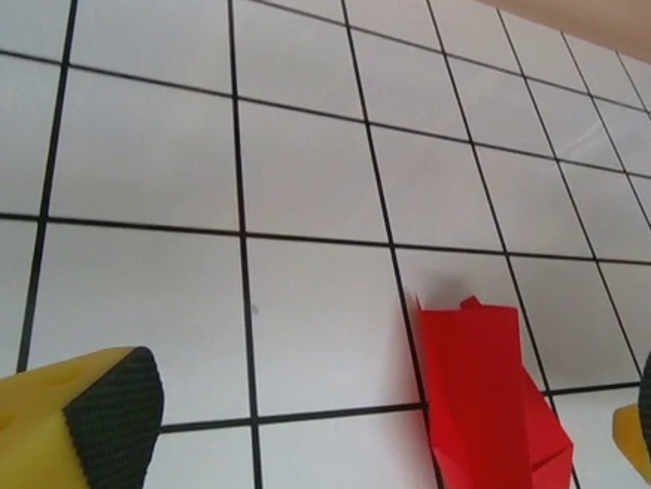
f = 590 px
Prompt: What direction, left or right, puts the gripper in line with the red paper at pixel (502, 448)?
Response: right

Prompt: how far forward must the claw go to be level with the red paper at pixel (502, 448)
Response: about 136 millimeters

